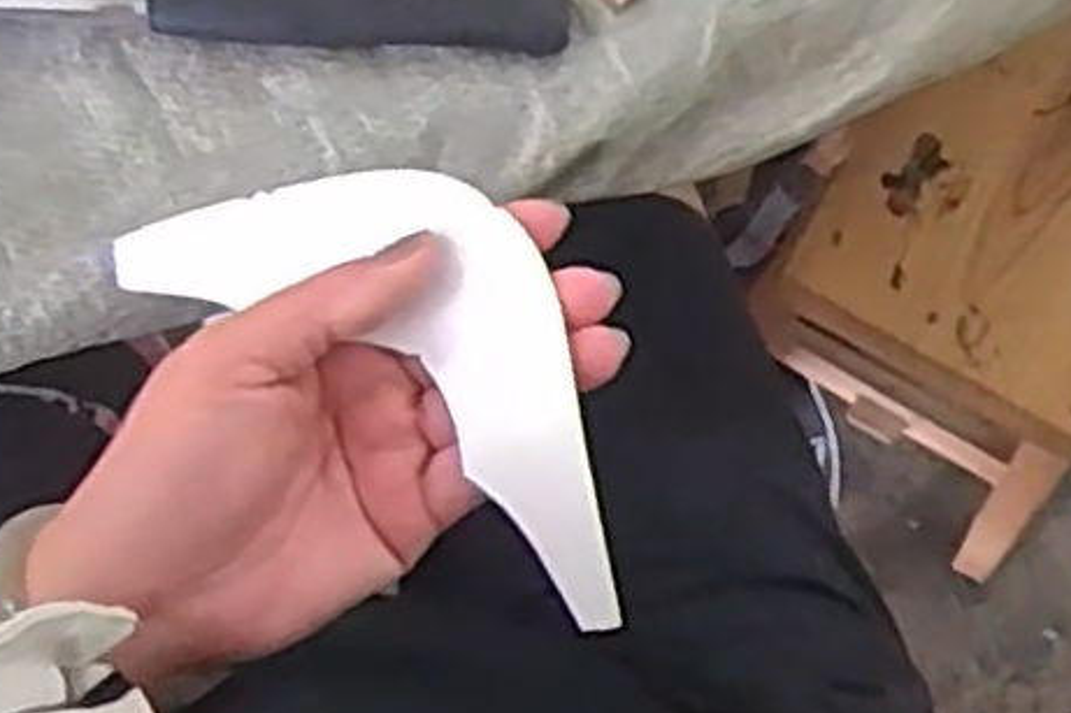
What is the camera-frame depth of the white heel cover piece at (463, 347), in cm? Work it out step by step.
Opposite edges: (113, 244), (624, 623)
Physical size across the view ≈ 16.2 cm
Size in pixels = √((624 - 113)² + (623 - 244)²) = 636 px
Focal length ≈ 1460 px
Depth = focal length × physical size / size in pixels = 1460 × 16.2 / 636 = 37.2 cm
